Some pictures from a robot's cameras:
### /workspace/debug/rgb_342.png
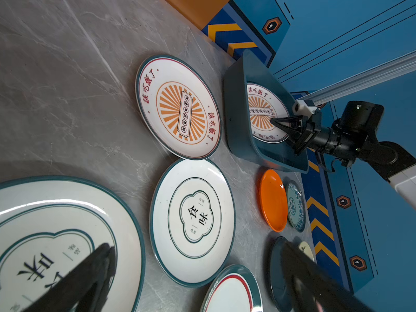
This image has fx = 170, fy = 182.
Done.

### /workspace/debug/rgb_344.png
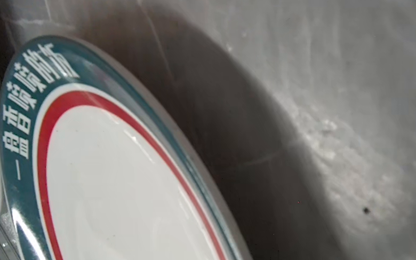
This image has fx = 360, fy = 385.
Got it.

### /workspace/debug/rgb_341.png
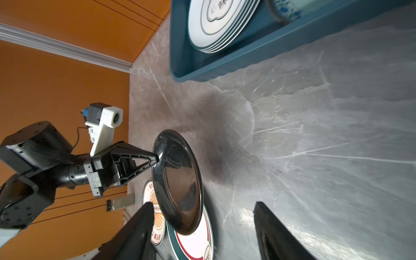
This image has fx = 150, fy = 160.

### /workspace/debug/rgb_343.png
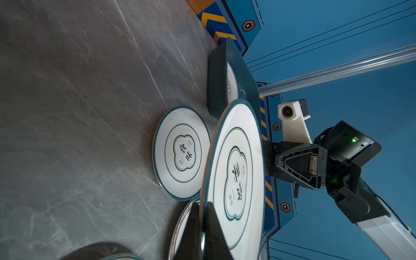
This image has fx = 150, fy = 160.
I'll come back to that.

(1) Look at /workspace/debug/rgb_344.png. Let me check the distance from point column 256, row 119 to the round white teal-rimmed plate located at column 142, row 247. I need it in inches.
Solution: approx. 2.8 inches
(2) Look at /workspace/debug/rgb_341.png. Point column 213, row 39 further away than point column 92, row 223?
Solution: no
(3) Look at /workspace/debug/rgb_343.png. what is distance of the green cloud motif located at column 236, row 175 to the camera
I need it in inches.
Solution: approx. 6.2 inches
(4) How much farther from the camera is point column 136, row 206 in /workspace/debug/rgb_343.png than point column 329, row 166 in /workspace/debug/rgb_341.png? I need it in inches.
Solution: 2.4 inches
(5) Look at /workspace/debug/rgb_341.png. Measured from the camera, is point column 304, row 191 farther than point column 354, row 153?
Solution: yes
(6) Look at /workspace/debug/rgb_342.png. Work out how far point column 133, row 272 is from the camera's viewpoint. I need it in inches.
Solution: approx. 7.7 inches
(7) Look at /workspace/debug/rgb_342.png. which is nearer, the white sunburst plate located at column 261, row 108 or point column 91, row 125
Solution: point column 91, row 125
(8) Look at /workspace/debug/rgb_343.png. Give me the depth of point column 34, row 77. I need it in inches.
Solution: approx. 6.0 inches
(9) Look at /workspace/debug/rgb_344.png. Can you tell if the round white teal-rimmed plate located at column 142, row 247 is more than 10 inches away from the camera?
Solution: no
